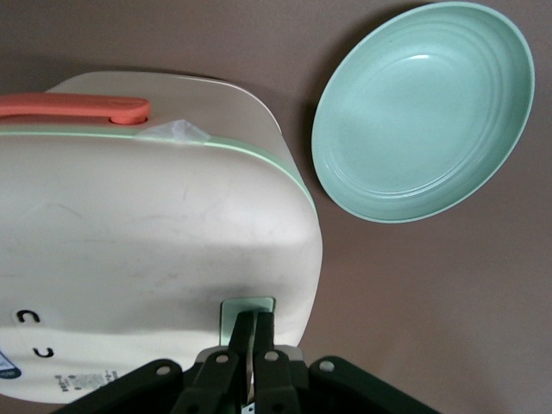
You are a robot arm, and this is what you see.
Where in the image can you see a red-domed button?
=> I can't see the red-domed button here.
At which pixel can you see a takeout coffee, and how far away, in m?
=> I can't find the takeout coffee in this picture.
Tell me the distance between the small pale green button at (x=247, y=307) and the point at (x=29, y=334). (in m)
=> My estimate is 0.096 metres.
